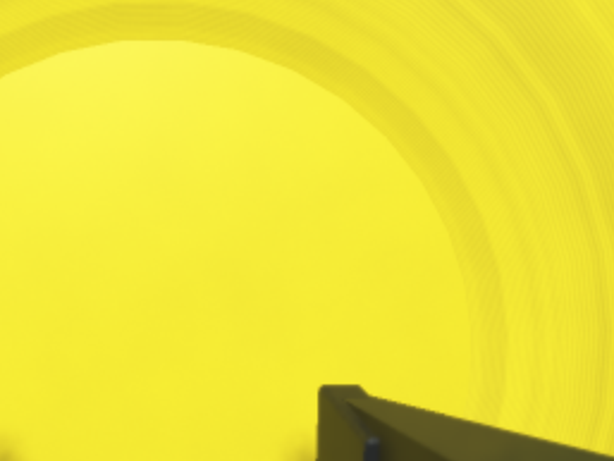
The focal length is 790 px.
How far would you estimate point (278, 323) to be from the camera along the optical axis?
19.1 centimetres

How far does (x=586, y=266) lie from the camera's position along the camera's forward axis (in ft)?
0.66

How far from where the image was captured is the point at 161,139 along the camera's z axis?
18.1cm

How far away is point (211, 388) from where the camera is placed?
0.19 m

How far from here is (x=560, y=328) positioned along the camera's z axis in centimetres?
20.2

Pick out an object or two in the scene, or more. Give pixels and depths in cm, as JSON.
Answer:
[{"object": "plate", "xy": [146, 149], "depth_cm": 18.1}]

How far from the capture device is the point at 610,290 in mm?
202

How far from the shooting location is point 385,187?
19.5 cm
